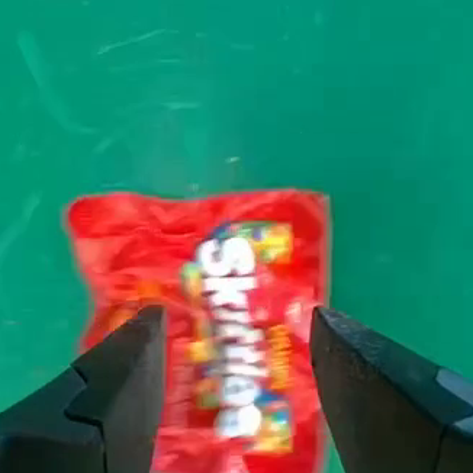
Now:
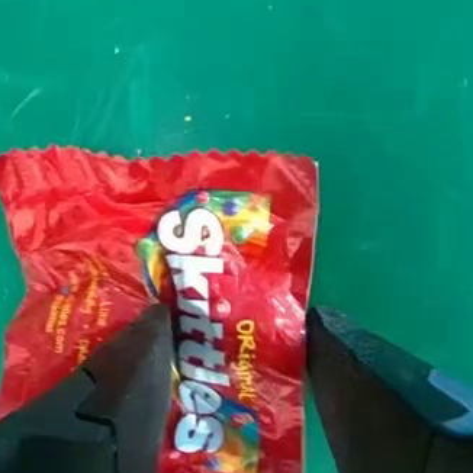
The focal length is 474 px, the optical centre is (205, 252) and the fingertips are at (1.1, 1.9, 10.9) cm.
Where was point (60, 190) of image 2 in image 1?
[121, 227]
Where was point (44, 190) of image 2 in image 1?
[108, 227]
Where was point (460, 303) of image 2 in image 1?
[456, 306]
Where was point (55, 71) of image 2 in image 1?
[124, 128]
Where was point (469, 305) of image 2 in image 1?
[464, 307]
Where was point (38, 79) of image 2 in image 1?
[110, 132]
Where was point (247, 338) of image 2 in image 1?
[284, 339]
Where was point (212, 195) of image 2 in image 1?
[243, 226]
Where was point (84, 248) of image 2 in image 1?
[141, 272]
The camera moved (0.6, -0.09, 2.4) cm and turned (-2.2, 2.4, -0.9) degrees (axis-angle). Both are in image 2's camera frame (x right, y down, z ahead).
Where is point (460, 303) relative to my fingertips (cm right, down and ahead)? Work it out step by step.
Match in image 1: (456, 306)
Lens distortion: small
Corrected for the turn = (456, 306) rotated by (2.2, -2.4, 0.9) degrees = (430, 290)
Shift in x = 430 - 460 = -30 px
Pixels from centre = 430 - 205 = 225 px
Depth = (focal length · move right - pixels from centre · move ahead) / shift = (474 · 0.6 - 225 · 2.4) / (-30) = (284.4 - 540) / (-30) = -255.6 / (-30) = 8.5 cm
Right of the camera = (x - centre x) · depth / focal length = (460 - 205) · 8.5 / 474 = 4.6 cm
Down from the camera = (y - centre y) · depth / focal length = (303 - 252) · 8.5 / 474 = 0.9 cm
From the fingertips = (right, down, depth) - fingertips = (4.6, 0.9, 8.5) - (1.1, 1.9, 10.9) = (3.5, -1.0, -2.4) cm
If I closed now, would that point be between the fingertips? maybe
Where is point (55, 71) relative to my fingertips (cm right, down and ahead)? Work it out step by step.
Match in image 1: (124, 128)
Lens distortion: small
Corrected for the turn = (124, 128) rotated by (2.2, -2.4, 0.9) degrees = (105, 106)
Shift in x = 105 - 55 = 50 px
Pixels from centre = 105 - 205 = -100 px
Depth = (focal length · move right - pixels from centre · move ahead) / shift = (474 · 0.6 - (-100) · 2.4) / 50 = (284.4 - (-240)) / 50 = 524.4 / 50 = 10.5 cm
Right of the camera = (x - centre x) · depth / focal length = (55 - 205) · 10.5 / 474 = -3.3 cm
Down from the camera = (y - centre y) · depth / focal length = (71 - 252) · 10.5 / 474 = -4.0 cm
From the fingertips = (right, down, depth) - fingertips = (-3.3, -4.0, 10.5) - (1.1, 1.9, 10.9) = (-4.4, -5.9, -0.4) cm
If I closed now, would that point be between the fingertips? no
